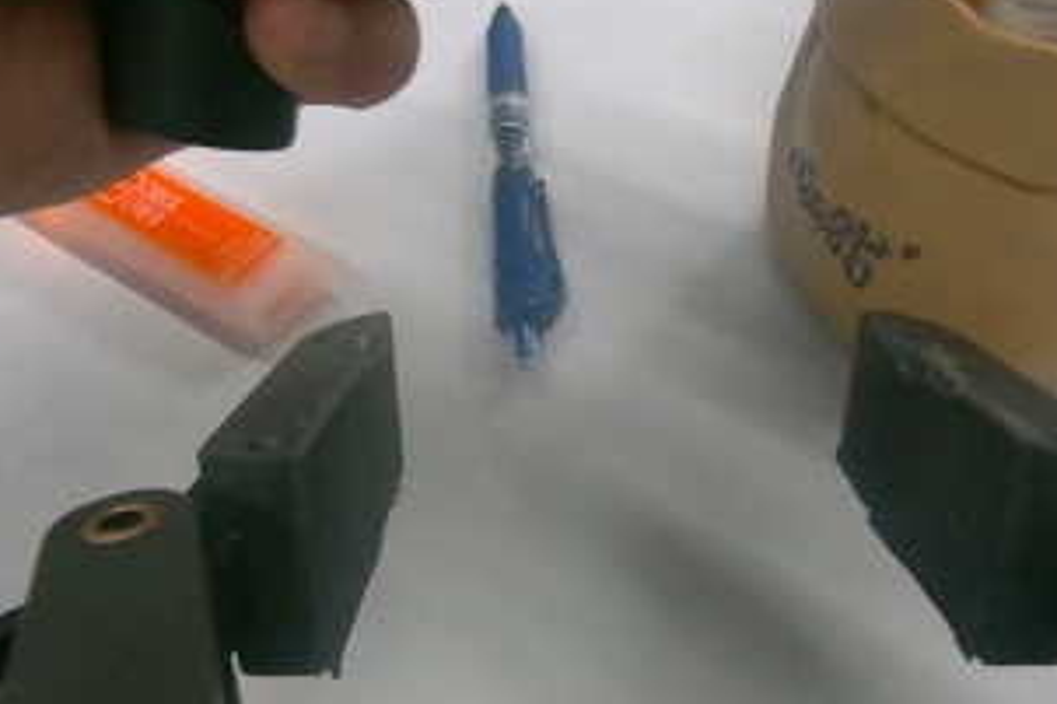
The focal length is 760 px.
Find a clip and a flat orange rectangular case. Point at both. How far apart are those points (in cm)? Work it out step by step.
Clip: pixel (519, 197), depth ≈ 18.8 cm
Flat orange rectangular case: pixel (180, 250), depth ≈ 18.1 cm
Gap in the image plane ≈ 8.2 cm
Depth gap = 18.8 − 18.1 = 0.7 cm
Distance = √(gap in the image plane² + depth gap²) = √(8.2² + 0.7²) = 8.2 cm
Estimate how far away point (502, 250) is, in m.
0.180
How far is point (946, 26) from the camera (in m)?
0.099
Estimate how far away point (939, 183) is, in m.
0.111
